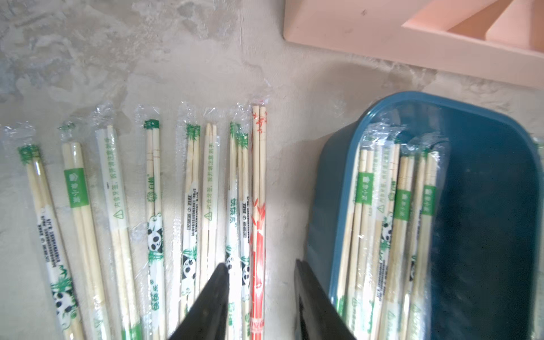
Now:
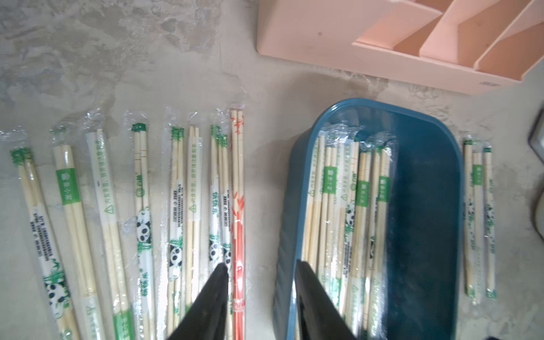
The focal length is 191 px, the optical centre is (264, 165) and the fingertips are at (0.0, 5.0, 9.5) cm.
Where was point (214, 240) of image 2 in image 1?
[231, 252]
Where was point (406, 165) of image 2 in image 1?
[457, 173]
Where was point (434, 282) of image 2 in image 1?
[487, 311]
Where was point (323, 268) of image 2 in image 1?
[355, 289]
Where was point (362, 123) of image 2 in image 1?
[403, 122]
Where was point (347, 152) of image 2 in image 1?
[386, 156]
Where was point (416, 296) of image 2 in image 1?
[464, 327]
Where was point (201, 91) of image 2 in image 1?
[220, 83]
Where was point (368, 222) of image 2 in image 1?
[409, 239]
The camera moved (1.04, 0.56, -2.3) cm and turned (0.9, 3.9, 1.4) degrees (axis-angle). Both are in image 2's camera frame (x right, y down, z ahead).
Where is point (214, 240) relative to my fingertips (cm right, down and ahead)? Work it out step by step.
Match in image 1: (231, 252)
Lens distortion: small
Without the rotation = (231, 252) rotated by (-0.9, -3.9, -1.4) degrees = (219, 258)
Disparity in y = 258 − 240 = 18 px
Pixels from centre = 258 − 165 = 93 px
Depth = (focal length × move down − pixels from centre × move ahead) / disparity = (191 × 0.56 − 93 × (-2.3)) / 18 = (106.96 − (-213.9)) / 18 = 320.86 / 18 = 17.8 cm
Right of the camera ≈ -4.8 cm
Down from the camera ≈ 6.6 cm
Offset = (right, down, depth) − fingertips = (-4.8, 6.6, 17.8) − (0.0, 5.0, 9.5) = (-4.8, 1.6, 8.3) cm
Between the fingers? no
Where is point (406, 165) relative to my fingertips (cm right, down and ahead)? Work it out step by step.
Match in image 1: (457, 173)
Lens distortion: small
Without the rotation = (457, 173) rotated by (-0.9, -3.9, -1.4) degrees = (433, 171)
Disparity in x = 433 − 406 = 27 px
Pixels from centre = 433 − 264 = 169 px
Depth = (focal length × move right − pixels from centre × move ahead) / disparity = (191 × 1.04 − 169 × (-2.3)) / 27 = (198.64 − (-388.7)) / 27 = 587.34 / 27 = 21.8 cm
Right of the camera = (x − centre x) × depth / focal length = (406 − 264) × 21.8 / 191 = 16.2 cm
Down from the camera = (y − centre y) × depth / focal length = (165 − 165) × 21.8 / 191 = 0.0 cm
Offset = (right, down, depth) − fingertips = (16.2, 0.0, 21.8) − (0.0, 5.0, 9.5) = (16.2, -5.0, 12.3) cm
Between the fingers? no
